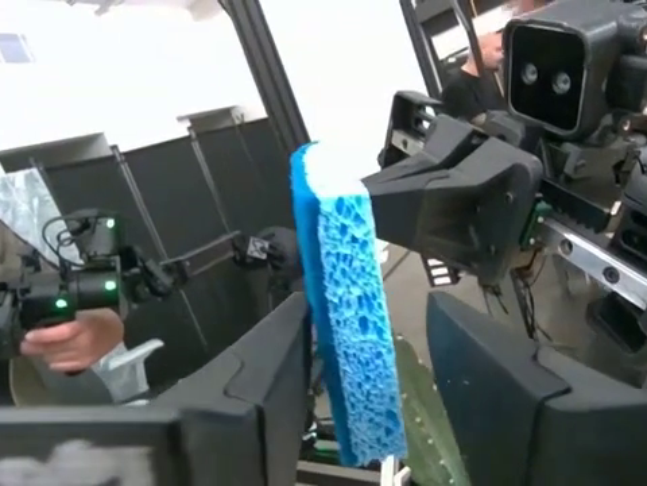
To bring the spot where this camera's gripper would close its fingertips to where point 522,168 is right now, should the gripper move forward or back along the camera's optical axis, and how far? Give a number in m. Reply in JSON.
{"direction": "forward", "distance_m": 0.062}

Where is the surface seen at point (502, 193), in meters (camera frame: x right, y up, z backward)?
(0.075, 0.021, -0.180)

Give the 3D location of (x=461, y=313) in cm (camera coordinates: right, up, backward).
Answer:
(2.9, -1.5, -8.9)

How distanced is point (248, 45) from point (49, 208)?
2.200m

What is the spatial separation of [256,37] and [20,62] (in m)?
3.116

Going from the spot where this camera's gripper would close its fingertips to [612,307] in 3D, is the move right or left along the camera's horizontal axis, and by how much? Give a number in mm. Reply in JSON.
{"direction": "right", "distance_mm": 100}

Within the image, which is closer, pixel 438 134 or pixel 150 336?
pixel 438 134

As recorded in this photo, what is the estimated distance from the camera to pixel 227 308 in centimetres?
305.3

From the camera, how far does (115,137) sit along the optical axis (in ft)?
10.196

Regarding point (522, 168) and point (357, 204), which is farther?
point (522, 168)

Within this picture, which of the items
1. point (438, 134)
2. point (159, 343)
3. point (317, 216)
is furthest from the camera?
point (159, 343)

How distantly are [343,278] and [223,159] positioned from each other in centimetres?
317.3

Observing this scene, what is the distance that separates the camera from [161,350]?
2650 mm

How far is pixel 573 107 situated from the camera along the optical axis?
185 mm

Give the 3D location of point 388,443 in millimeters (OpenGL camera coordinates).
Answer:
(15, -46, -101)

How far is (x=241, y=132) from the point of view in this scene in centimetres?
330.0

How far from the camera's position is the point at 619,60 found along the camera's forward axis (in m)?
0.172

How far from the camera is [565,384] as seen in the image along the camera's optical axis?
0.200 ft

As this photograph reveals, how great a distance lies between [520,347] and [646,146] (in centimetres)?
22.4

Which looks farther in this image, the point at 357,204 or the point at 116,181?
the point at 116,181

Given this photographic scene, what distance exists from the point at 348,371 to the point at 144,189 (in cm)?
282.9

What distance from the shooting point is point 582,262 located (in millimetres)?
170

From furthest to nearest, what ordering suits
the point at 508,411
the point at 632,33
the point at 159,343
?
1. the point at 159,343
2. the point at 632,33
3. the point at 508,411

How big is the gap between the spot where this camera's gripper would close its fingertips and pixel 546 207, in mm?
113

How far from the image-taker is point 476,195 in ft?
0.611

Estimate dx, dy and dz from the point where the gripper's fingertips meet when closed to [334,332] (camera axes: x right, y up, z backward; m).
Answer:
(-0.012, -0.002, 0.011)

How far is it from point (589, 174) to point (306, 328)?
0.166 m
